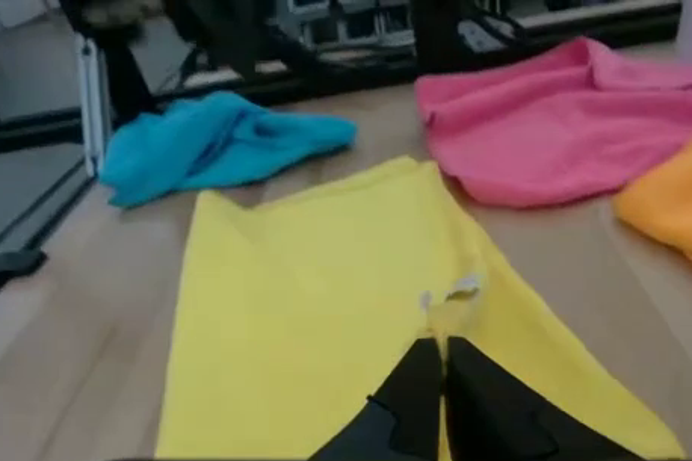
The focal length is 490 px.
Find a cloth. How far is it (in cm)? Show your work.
Location: (219, 142)
Edge pixels: (105, 163), (335, 117)
Apparent size = √((335 - 105)² + (163 - 117)²) = 235 px
Physical size ≈ 21.9 cm
Depth = focal length × physical size / apparent size = 490 × 21.9 / 235 = 45.7 cm
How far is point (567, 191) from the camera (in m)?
0.320
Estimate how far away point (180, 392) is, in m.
0.244
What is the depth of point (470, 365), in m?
0.089
